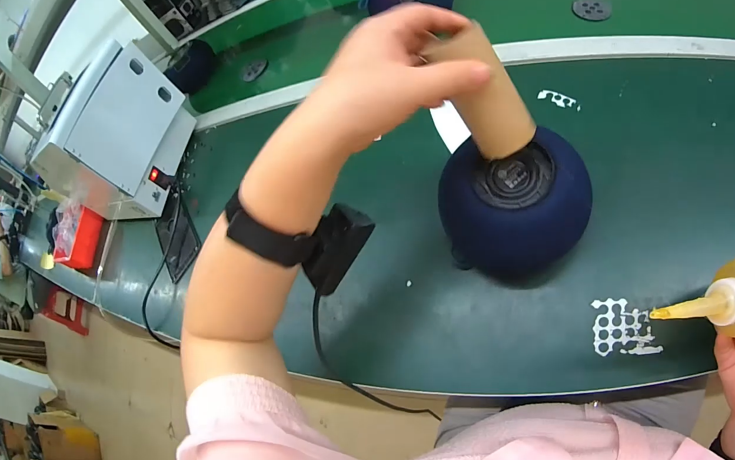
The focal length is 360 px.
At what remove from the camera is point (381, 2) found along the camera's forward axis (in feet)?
1.472

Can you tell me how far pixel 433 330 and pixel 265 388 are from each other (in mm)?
177

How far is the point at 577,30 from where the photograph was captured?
0.632 metres

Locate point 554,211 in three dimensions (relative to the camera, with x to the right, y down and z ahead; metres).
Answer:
(0.140, -0.013, 0.247)

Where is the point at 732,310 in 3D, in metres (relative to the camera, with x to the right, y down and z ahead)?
(0.202, 0.055, 0.123)

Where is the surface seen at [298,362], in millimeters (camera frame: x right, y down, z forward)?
(-87, 156, 407)

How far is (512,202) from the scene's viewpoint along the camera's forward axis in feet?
0.835

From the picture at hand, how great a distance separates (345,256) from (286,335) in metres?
0.190

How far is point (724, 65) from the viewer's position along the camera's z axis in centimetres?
26.5

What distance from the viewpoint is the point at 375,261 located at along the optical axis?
390 mm

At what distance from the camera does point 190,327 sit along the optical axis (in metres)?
0.249

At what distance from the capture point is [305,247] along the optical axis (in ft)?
0.839

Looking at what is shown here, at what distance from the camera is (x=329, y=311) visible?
39.4 centimetres

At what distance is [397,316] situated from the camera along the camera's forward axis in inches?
14.17
